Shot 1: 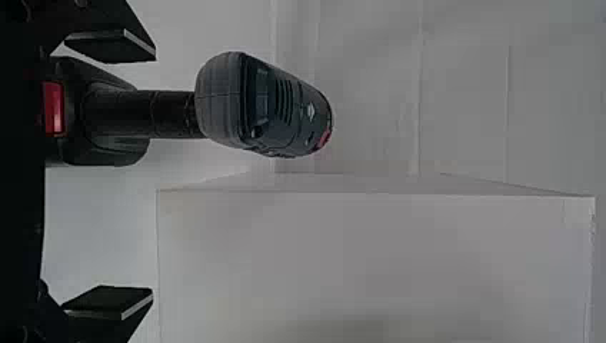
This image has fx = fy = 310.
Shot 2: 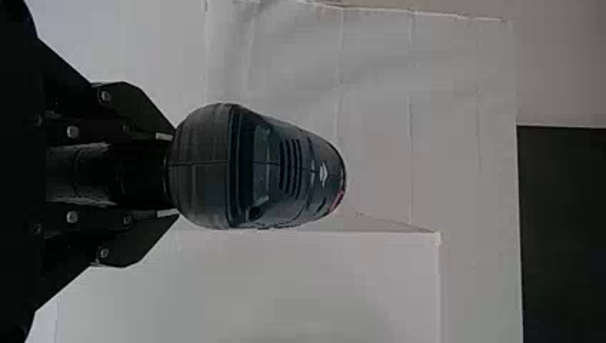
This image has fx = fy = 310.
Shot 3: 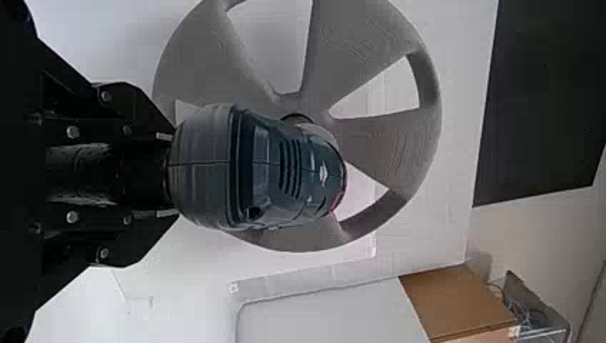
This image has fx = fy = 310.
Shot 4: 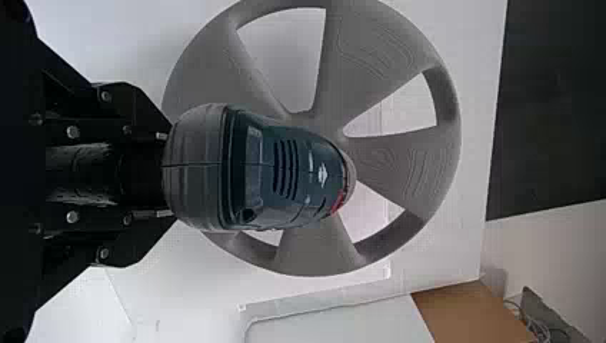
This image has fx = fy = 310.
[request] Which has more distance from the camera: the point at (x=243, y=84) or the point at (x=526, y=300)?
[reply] the point at (x=526, y=300)
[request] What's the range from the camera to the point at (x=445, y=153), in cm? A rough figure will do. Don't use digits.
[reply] twenty-nine centimetres
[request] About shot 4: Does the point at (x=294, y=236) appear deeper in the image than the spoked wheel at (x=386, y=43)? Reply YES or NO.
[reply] YES
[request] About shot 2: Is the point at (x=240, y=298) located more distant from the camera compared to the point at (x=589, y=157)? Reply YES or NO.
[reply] NO
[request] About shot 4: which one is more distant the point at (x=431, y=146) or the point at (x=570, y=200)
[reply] the point at (x=570, y=200)
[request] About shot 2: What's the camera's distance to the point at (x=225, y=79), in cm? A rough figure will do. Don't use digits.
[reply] ninety-two centimetres
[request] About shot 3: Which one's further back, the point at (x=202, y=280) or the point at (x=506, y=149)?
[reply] the point at (x=506, y=149)
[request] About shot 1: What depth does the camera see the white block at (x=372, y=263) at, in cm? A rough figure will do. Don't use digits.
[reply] twenty-nine centimetres
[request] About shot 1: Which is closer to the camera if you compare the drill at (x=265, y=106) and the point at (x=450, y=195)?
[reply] the drill at (x=265, y=106)
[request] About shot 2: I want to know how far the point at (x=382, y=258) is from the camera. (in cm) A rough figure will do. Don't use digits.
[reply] thirty-four centimetres
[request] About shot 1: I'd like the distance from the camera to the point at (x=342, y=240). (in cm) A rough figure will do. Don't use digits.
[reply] twenty-nine centimetres
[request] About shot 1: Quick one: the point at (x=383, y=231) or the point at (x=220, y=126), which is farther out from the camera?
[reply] the point at (x=383, y=231)
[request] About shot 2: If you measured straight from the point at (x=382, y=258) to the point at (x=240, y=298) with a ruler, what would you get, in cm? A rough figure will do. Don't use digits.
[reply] sixteen centimetres
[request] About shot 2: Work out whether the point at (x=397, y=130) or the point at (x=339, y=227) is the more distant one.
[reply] the point at (x=397, y=130)
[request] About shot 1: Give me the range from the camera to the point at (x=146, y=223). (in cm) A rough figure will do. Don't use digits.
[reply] twenty-nine centimetres
